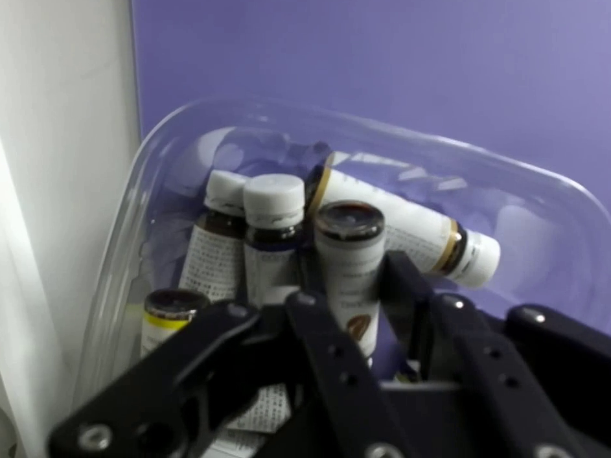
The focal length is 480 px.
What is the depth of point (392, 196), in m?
0.185
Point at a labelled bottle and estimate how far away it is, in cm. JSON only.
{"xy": [273, 193], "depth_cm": 16.3}
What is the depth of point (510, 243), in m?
0.203
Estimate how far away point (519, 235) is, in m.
0.202
